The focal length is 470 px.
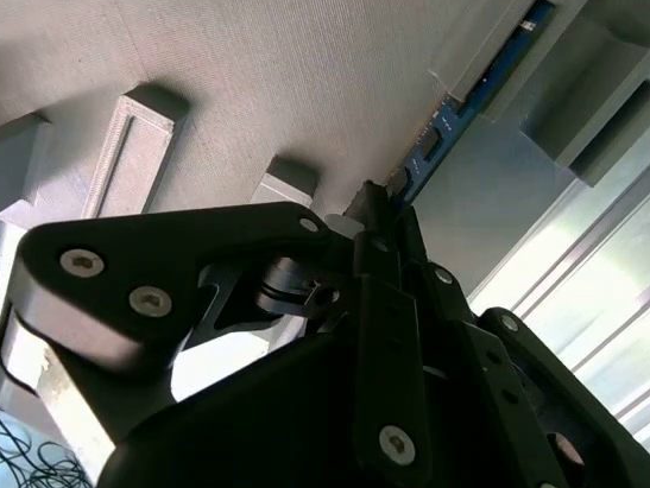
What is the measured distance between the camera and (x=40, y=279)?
71 millimetres

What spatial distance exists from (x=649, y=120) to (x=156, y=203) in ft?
0.506

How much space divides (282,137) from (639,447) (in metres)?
0.125

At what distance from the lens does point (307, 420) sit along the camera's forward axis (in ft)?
0.232

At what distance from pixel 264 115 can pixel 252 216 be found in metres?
0.053

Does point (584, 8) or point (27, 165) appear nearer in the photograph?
point (584, 8)

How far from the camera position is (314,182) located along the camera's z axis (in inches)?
6.25

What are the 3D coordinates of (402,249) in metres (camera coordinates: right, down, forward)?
(0.022, 0.002, 0.135)

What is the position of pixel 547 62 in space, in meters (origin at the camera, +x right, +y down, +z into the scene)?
(0.066, -0.054, 0.136)

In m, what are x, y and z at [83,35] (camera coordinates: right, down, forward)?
(-0.072, -0.062, 0.143)

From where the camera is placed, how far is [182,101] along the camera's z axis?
0.150 meters

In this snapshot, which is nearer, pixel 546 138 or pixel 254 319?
pixel 254 319

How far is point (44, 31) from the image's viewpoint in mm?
143

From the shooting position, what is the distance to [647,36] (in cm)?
13.1

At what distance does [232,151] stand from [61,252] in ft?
0.284

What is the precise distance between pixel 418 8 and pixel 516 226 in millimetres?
80

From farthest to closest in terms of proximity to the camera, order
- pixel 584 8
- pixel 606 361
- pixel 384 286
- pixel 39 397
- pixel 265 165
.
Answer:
pixel 606 361
pixel 265 165
pixel 584 8
pixel 384 286
pixel 39 397

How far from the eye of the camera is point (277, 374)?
0.077 m

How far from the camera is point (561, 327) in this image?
19.2 centimetres

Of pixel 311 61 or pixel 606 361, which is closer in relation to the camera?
pixel 311 61

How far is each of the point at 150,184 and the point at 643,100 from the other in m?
0.146

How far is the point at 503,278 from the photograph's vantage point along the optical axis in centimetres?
18.3

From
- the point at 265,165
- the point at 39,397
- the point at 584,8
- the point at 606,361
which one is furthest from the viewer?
the point at 606,361
